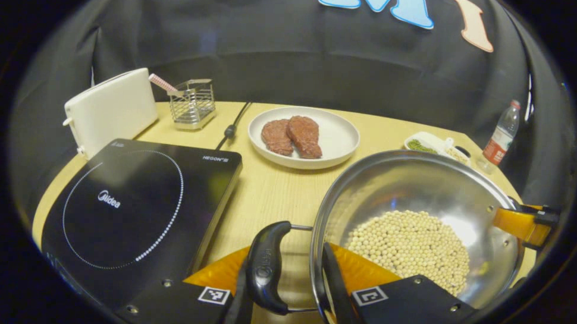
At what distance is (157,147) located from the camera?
232 mm

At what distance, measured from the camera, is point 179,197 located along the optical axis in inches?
6.75

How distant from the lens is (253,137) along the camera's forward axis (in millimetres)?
345

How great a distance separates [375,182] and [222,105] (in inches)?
19.29

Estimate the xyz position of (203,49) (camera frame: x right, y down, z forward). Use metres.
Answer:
(-0.265, -0.390, 0.447)

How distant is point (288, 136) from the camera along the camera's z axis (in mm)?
351

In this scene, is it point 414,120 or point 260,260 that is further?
point 414,120

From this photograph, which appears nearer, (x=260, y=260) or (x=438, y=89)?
(x=260, y=260)

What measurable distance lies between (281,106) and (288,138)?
9.14 inches

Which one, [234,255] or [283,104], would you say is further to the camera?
[283,104]

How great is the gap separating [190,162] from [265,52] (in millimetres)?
436

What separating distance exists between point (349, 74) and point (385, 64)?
123mm

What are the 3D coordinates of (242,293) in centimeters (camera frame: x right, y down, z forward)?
(-2.3, 7.5, 7.1)

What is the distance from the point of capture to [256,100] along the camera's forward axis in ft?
1.878

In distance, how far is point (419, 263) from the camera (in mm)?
147

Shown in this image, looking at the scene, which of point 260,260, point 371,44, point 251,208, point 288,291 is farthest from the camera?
point 371,44

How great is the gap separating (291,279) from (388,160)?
185 mm

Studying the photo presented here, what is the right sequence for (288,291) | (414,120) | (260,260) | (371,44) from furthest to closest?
(414,120)
(371,44)
(288,291)
(260,260)

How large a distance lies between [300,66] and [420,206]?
0.495 metres

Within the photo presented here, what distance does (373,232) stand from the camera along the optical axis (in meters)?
0.194

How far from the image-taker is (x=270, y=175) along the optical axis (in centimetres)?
29.6

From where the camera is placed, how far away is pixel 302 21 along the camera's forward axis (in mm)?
383

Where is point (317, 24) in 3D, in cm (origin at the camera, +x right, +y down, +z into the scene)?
(7.8, -42.9, 38.7)
